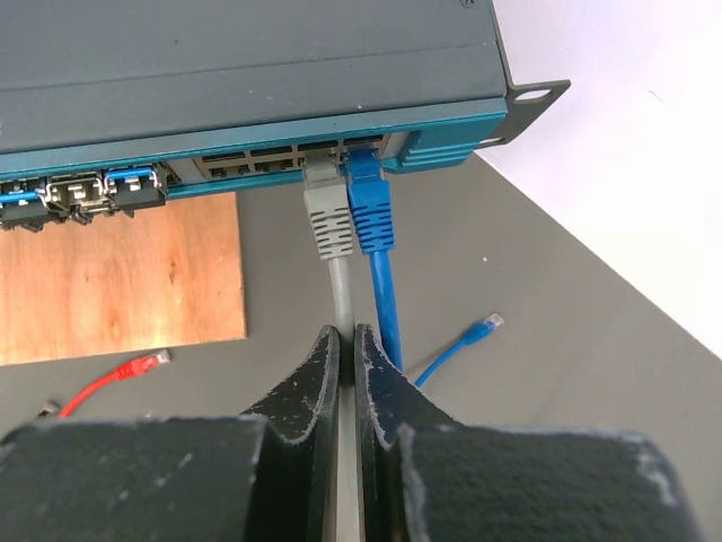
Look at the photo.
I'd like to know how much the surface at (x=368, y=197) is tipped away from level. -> 7 deg.
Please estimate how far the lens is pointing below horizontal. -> 76 deg.
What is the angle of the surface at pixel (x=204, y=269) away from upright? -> 89 deg.
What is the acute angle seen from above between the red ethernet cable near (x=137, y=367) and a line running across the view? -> 30 deg.
